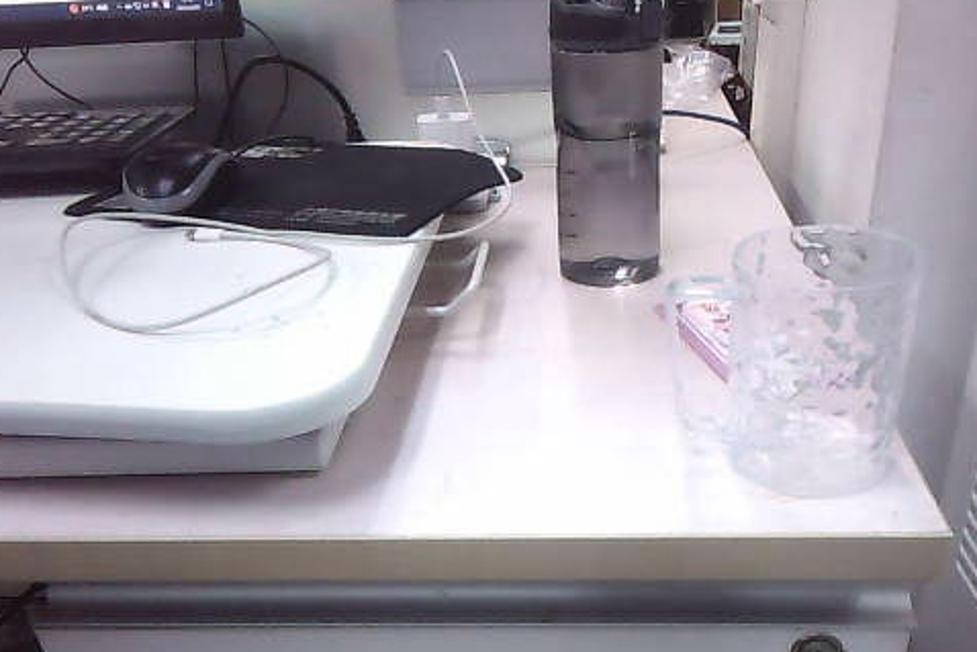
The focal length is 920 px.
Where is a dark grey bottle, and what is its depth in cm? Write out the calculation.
Pixel: (608, 146)
Edge pixels: (557, 131), (661, 122)
Size in pixels = sqrt((661 - 557)^2 + (131 - 122)^2) = 104 px
Real size ≈ 6.7 cm
Depth = focal length * real size / size in pixels = 920 * 6.7 / 104 = 59.3 cm
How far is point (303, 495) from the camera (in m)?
0.432
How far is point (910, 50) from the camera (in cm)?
56.4
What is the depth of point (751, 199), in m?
0.791
